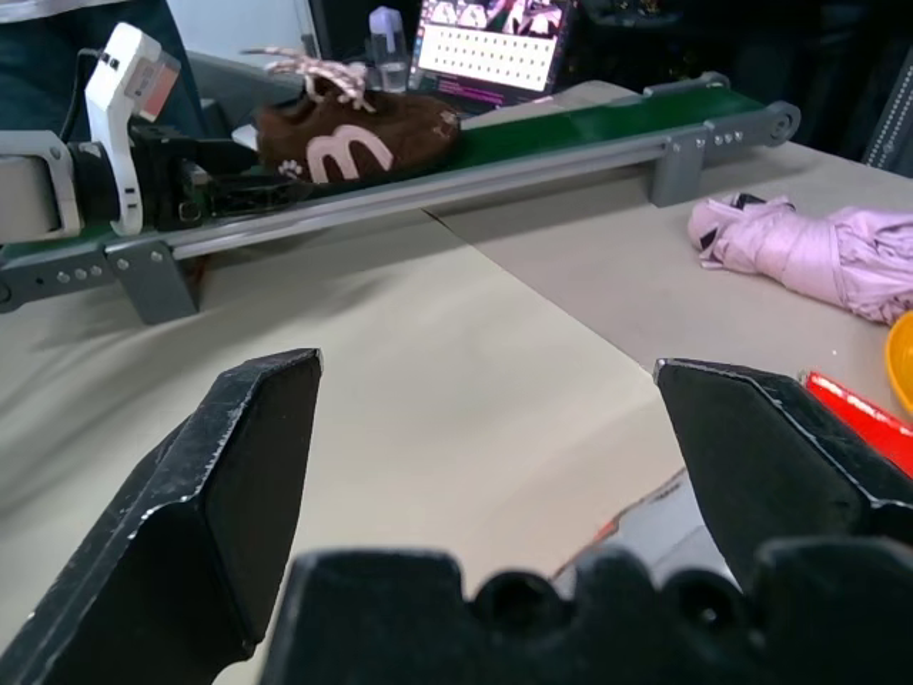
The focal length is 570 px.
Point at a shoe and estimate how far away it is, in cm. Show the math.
Location: (357, 136)
Endpoints: (264, 109), (454, 148)
Apparent size = sqrt((454 - 264)**2 + (148 - 109)**2) = 194 px
Physical size ~ 14.4 cm
Depth = focal length * physical size / apparent size = 570 * 14.4 / 194 = 42.3 cm
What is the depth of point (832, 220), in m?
0.392
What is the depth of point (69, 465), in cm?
33.6
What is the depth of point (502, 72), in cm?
80.2
